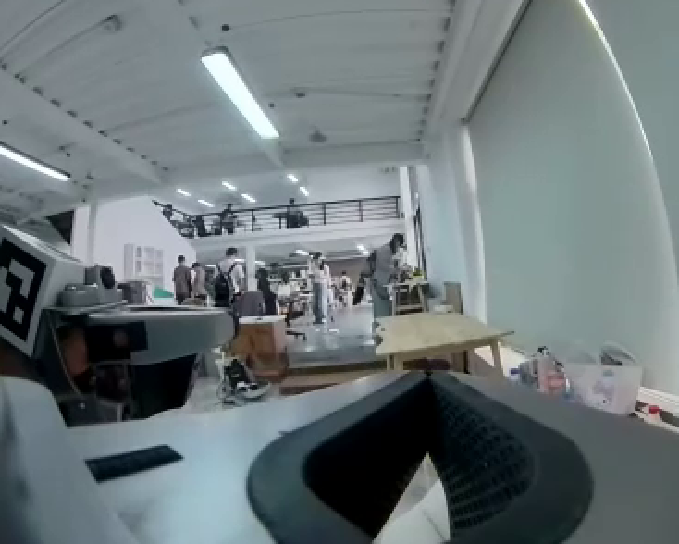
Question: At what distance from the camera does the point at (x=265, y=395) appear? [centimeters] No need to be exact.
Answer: around 300 cm

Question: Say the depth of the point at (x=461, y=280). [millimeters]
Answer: around 2429 mm

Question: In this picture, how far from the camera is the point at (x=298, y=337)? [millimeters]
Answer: around 4567 mm

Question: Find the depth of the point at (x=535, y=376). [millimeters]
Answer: around 1165 mm

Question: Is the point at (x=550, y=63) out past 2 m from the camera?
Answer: no

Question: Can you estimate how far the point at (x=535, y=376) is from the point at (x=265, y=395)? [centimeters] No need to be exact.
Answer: around 265 cm

